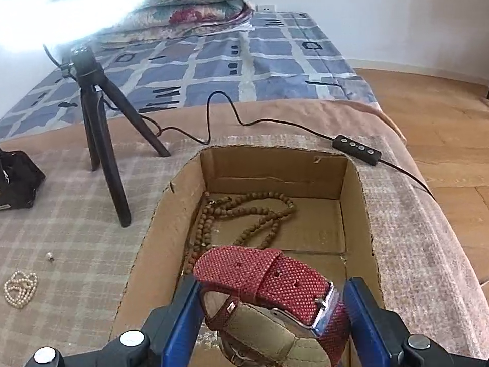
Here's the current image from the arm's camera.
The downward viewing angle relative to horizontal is 40 deg.
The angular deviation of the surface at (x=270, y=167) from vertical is 6 deg.
